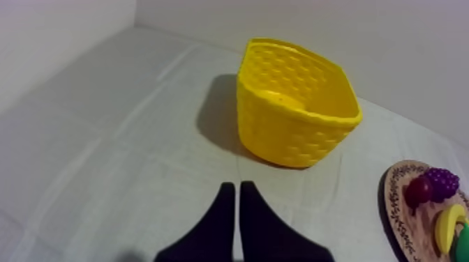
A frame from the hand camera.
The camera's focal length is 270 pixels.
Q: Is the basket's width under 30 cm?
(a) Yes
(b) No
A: a
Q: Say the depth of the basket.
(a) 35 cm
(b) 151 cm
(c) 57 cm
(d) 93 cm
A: a
